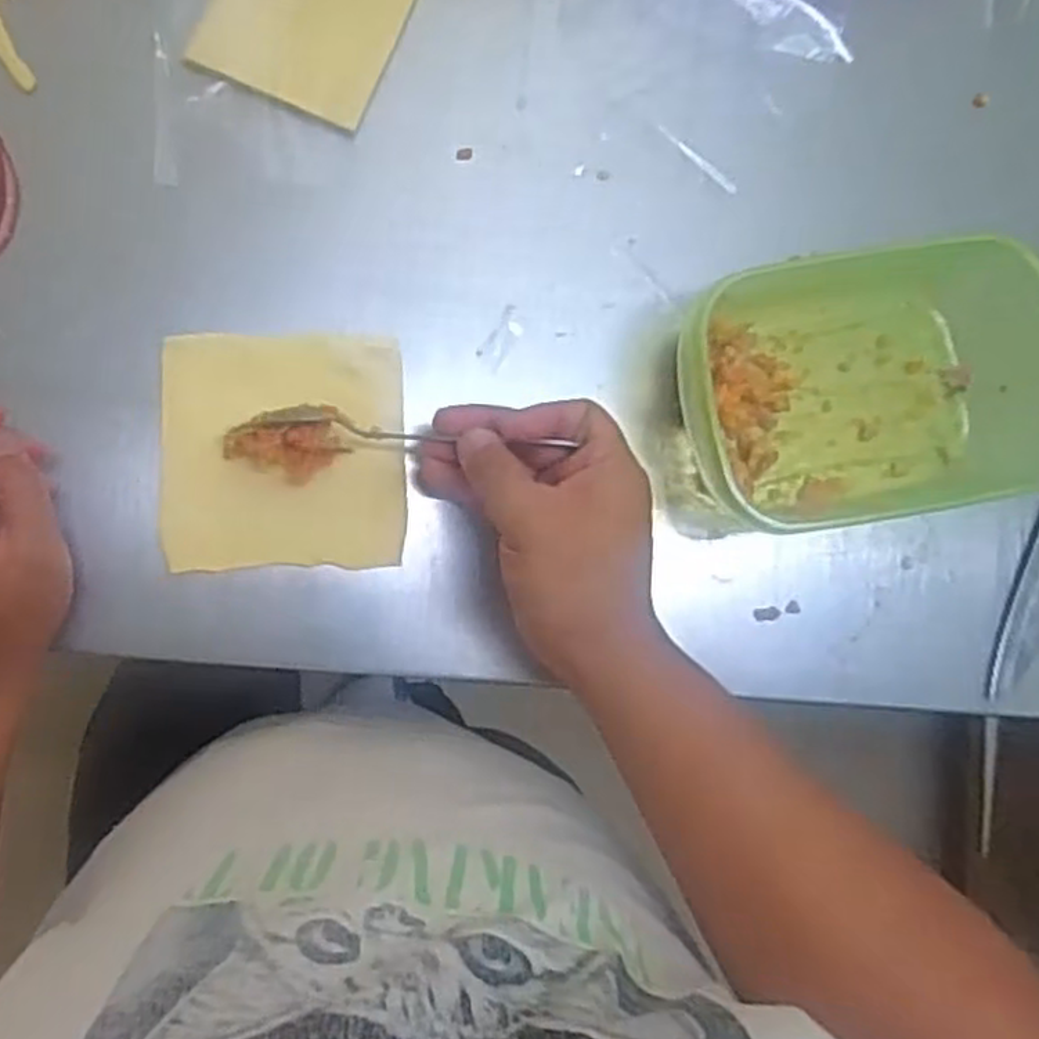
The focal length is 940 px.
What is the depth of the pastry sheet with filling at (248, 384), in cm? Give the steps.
Endpoints: (159, 453), (405, 454)
Real size ≈ 12.6 cm
Size in the image = √((405 − 159)² + (454 − 453)²) = 246 px
Depth = focal length × real size ÷ size in the image = 940 × 12.6 ÷ 246 = 48.1 cm
